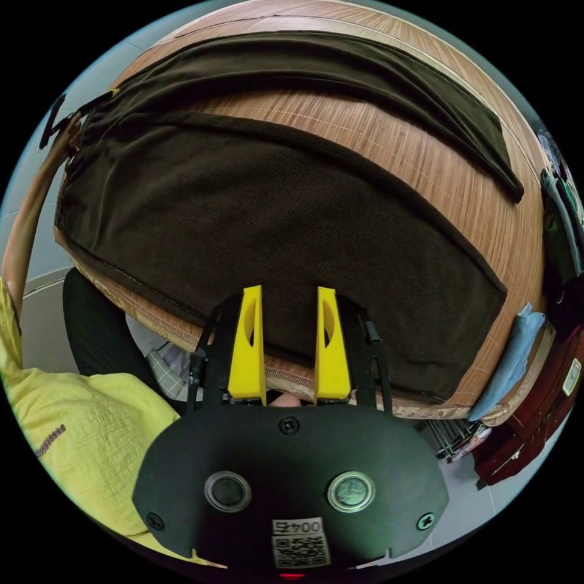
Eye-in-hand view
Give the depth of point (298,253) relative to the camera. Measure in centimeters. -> 18.2 centimetres
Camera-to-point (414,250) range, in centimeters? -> 17.3 centimetres
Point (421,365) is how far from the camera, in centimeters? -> 21.3 centimetres
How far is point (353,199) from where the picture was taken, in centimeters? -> 16.2 centimetres
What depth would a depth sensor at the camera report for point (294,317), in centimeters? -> 20.2 centimetres
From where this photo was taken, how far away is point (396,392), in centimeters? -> 22.1 centimetres
